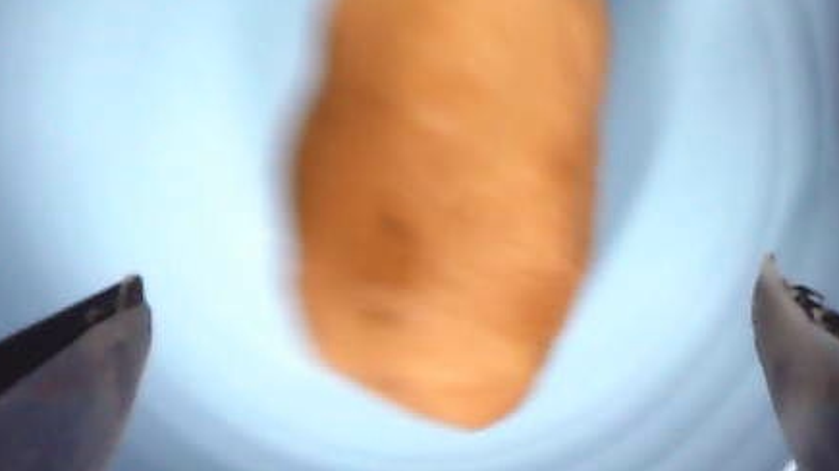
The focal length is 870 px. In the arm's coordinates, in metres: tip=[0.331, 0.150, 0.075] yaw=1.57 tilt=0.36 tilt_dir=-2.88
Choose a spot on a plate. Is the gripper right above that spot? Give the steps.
Plate: at (20, 58)
Spot straight below the gripper: (464, 286)
Gap right in the picture ≈ -0.099 m
Gap up in the picture ≈ 0.040 m
Picture right, in the arm's axes = (cos(yaw), sin(yaw)) = (cos(1.57), sin(1.57)) = (0.001, 1.000)
Picture up, in the arm's axes = (-sin(yaw), cos(yaw)) = (-1.000, 0.001)
Move = gap right · picture right + gap up · picture up = -0.099 · (0.001, 1.000) + 0.040 · (-1.000, 0.001) = (-0.040, -0.099) m
Goal = tip + move = (0.331, 0.150) + (-0.040, -0.099) = (0.291, 0.051) m
Distance to move = √((-0.040)² + (-0.099)²) = 0.107 m
Lined up (within 0.02 m)? 0.107 ≥ 0.02, so no
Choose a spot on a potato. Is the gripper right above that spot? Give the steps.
Potato: at (450, 163)
Spot straight below the gripper: (464, 286)
Gap right in the picture ≈ -0.003 m
Gap up in the picture ≈ 0.021 m
Picture right, in the arm's axes = (cos(yaw), sin(yaw)) = (cos(1.57), sin(1.57)) = (0.001, 1.000)
Picture up, in the arm's axes = (-sin(yaw), cos(yaw)) = (-1.000, 0.001)
Move = gap right · picture right + gap up · picture up = -0.003 · (0.001, 1.000) + 0.021 · (-1.000, 0.001) = (-0.021, -0.003) m
Goal = tip + move = (0.331, 0.150) + (-0.021, -0.003) = (0.310, 0.147) m
Distance to move = √((-0.021)² + (-0.003)²) = 0.021 m
Lined up (within 0.02 m)? 0.021 ≥ 0.02, so no
